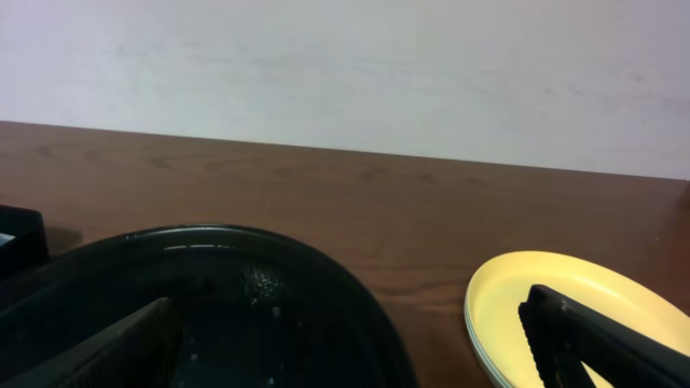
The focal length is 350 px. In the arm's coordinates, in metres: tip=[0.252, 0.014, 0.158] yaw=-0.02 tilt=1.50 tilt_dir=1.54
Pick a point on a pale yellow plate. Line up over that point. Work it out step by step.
Pale yellow plate: at (583, 280)
Spot straight below the gripper: below the image
Gap right in the image: about 0.245 m
Gap up in the image: about 0.191 m
Image right, in the arm's axes = (cos(yaw), sin(yaw)) = (cos(-0.02), sin(-0.02)) = (1.000, -0.020)
Image up, in the arm's axes = (-sin(yaw), cos(yaw)) = (0.020, 1.000)
Move = gap right * image right + gap up * image up = 0.245 * (1.000, -0.020) + 0.191 * (0.020, 1.000) = (0.249, 0.186) m
Goal = tip + move = (0.252, 0.014) + (0.249, 0.186) = (0.501, 0.200) m
Distance to move = sqrt(0.249^2 + 0.186^2) = 0.311 m
Lined up before moving (within 0.02 m)? 0.311 >= 0.02, so no
